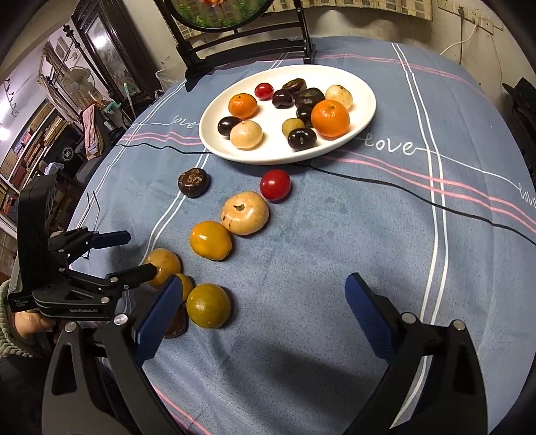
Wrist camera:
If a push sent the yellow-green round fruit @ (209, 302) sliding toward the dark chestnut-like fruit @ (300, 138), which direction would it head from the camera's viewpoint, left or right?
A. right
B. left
A
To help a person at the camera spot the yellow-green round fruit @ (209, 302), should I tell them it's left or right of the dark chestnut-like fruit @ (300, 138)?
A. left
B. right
A
